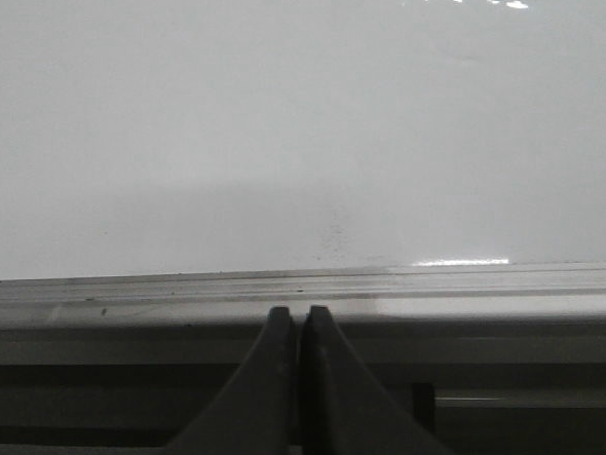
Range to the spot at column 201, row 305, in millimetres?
Approximately 198 mm.
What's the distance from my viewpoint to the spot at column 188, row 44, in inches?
Roughly 8 in from the viewpoint.
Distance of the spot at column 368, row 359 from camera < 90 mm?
no
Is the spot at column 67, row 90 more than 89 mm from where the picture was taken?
yes
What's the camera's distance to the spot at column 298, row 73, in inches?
Looks like 8 in.
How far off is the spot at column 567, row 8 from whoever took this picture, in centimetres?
19 cm.
